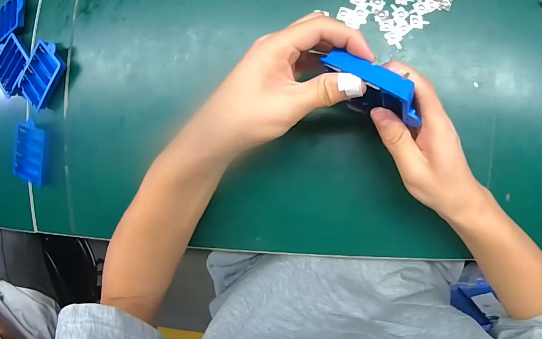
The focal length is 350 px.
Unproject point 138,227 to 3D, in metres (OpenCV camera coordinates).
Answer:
(-0.120, 0.048, 0.292)

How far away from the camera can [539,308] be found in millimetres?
264

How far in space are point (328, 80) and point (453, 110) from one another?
0.158 meters

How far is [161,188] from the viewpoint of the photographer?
0.894 feet

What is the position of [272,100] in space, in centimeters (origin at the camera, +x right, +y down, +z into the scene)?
(0.0, -4.7, 23.2)

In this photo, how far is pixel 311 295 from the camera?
0.379 meters

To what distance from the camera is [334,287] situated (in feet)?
1.333

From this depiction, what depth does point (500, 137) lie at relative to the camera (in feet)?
0.992

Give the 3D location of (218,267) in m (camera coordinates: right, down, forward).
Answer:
(-0.084, 0.148, 0.520)

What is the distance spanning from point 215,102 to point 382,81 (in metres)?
0.117

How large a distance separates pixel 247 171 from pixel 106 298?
204 mm

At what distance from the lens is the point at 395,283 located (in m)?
0.432

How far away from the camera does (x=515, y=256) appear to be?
0.841ft

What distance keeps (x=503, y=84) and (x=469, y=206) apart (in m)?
0.153

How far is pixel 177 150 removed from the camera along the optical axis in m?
0.259

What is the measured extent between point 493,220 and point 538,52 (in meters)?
0.211

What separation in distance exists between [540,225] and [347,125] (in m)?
0.251

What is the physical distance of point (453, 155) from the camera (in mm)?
236
